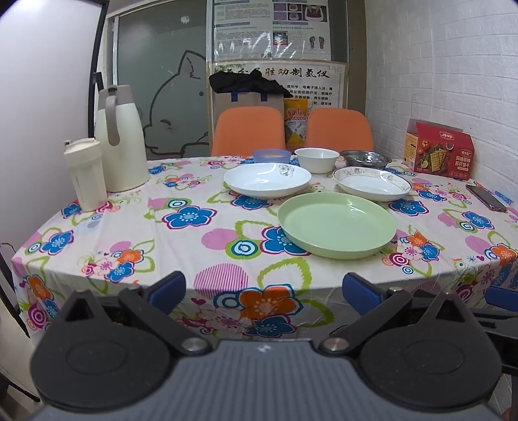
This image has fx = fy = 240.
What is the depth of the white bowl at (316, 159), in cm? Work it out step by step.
Physical size ≈ 9.3 cm
Edge pixels: (297, 159), (335, 163)
Size in the image = √((335 − 297)² + (163 − 159)²) = 38 px
Distance = focal length × physical size / size in the image = 240 × 9.3 / 38 = 58.7 cm
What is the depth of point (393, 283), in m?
0.248
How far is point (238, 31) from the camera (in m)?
1.264
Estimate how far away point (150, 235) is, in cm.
33.8
